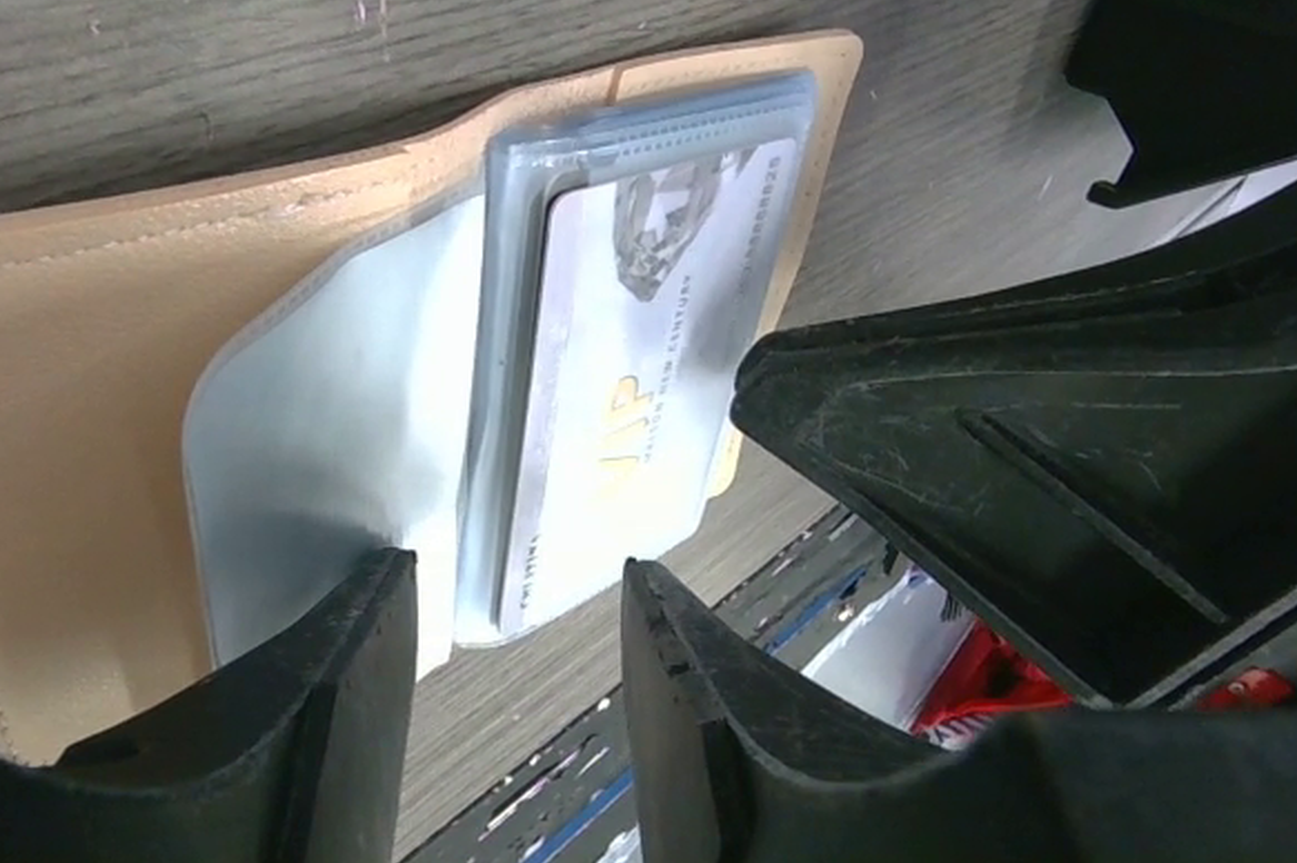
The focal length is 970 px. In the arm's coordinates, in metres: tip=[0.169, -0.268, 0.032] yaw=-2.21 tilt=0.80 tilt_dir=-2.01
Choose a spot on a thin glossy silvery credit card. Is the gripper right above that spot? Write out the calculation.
Thin glossy silvery credit card: pixel (664, 239)
Where the gripper would land: (466, 530)
Offset right in the image ≈ 0.038 m
Offset up in the image ≈ 0.039 m
Image right, in the arm's axes = (cos(yaw), sin(yaw)) = (cos(-2.21), sin(-2.21)) = (-0.597, -0.803)
Image up, in the arm's axes = (-sin(yaw), cos(yaw)) = (0.803, -0.597)
Move = offset right × image right + offset up × image up = 0.038 × (-0.597, -0.803) + 0.039 × (0.803, -0.597) = (0.009, -0.054) m
New position = tip + move = (0.169, -0.268) + (0.009, -0.054) = (0.178, -0.322) m
Distance to move = √(0.009² + (-0.054)²) = 0.055 m
Lined up (within 0.02 m)? 0.055 ≥ 0.02, so no
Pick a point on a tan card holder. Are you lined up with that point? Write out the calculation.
Tan card holder: pixel (14, 334)
Where the gripper would land: (466, 530)
Offset right in the image ≈ -0.050 m
Offset up in the image ≈ 0.062 m
Image right, in the arm's axes = (cos(yaw), sin(yaw)) = (cos(-2.21), sin(-2.21)) = (-0.597, -0.803)
Image up, in the arm's axes = (-sin(yaw), cos(yaw)) = (0.803, -0.597)
Move = offset right × image right + offset up × image up = -0.050 × (-0.597, -0.803) + 0.062 × (0.803, -0.597) = (0.080, 0.003) m
New position = tip + move = (0.169, -0.268) + (0.080, 0.003) = (0.249, -0.265) m
Distance to move = √(0.080² + 0.003²) = 0.080 m
Lined up (within 0.02 m)? 0.080 ≥ 0.02, so no
